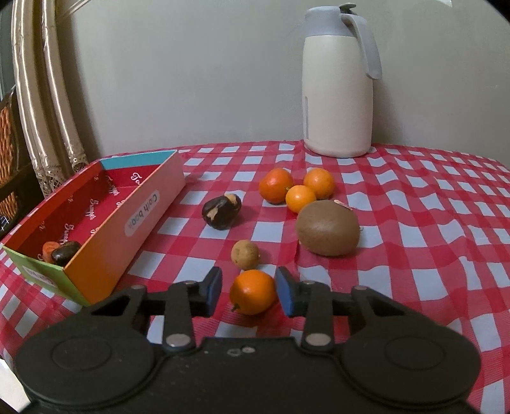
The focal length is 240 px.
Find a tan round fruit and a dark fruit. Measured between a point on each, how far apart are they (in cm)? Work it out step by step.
Tan round fruit: at (244, 254), depth ≈ 18.8 cm
Dark fruit: at (65, 252), depth ≈ 20.0 cm
Offset in the image plane ≈ 19.7 cm
Depth offset = 20.0 − 18.8 = 1.2 cm
Distance = √(offset in the image plane² + depth offset²) = √(19.7² + 1.2²) = 19.7 cm
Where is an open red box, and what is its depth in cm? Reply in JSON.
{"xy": [105, 242], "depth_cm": 18.4}
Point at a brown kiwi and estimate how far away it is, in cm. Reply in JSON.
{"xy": [327, 228], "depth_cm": 18.6}
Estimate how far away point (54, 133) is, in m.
0.517
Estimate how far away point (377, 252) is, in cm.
19.4
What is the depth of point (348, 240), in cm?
18.2
